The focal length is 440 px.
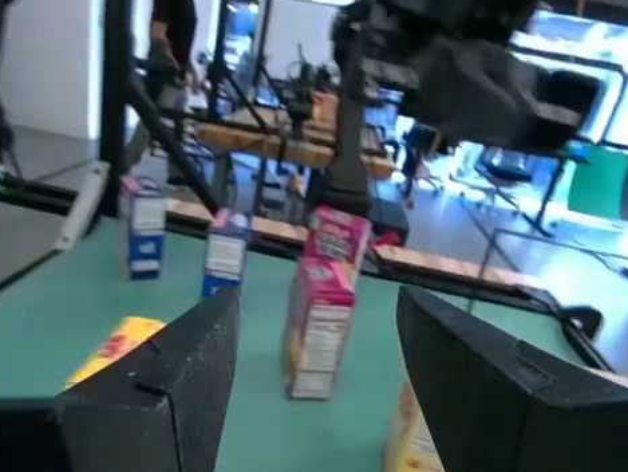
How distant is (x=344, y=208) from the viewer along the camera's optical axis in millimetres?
632

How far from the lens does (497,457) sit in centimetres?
6.8

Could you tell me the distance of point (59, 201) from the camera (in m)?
0.73

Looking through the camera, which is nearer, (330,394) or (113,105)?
(330,394)

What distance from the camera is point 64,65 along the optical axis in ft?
12.56

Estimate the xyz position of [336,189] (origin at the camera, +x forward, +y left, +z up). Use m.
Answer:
(0.630, -0.032, 0.066)

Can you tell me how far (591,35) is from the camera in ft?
12.62

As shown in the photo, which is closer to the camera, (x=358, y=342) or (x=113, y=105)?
(x=358, y=342)

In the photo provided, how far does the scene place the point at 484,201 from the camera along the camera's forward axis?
14.327ft

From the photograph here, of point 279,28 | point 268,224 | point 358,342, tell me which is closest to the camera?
point 358,342

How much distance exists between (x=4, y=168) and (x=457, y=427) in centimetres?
88.7

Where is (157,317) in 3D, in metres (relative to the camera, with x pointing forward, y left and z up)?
(0.500, 0.184, -0.095)

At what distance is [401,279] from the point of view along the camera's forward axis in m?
0.72

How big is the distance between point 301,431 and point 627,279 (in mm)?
3904

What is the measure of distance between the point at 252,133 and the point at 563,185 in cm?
342.3

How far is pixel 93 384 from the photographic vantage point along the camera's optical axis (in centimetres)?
6.0

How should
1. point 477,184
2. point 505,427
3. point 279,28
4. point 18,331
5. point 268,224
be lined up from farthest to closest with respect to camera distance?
1. point 477,184
2. point 279,28
3. point 268,224
4. point 18,331
5. point 505,427

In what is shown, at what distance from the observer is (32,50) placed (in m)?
3.78

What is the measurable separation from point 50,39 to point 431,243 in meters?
3.74

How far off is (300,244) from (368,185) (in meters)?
0.18

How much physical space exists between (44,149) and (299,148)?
122.18 inches

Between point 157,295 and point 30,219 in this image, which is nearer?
point 157,295

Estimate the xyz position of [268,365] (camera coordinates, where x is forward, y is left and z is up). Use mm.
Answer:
(462, 49, -138)
